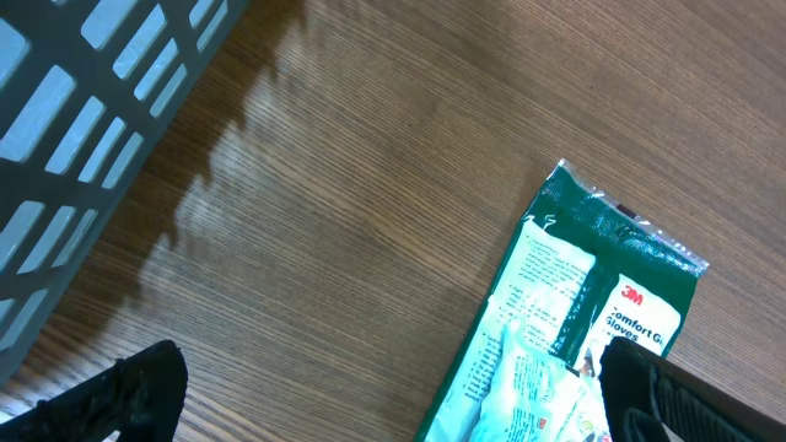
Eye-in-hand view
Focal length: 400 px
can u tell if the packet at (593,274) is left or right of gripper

Right.

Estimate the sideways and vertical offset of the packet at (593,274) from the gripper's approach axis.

Right: 13.0 cm, down: 7.1 cm.

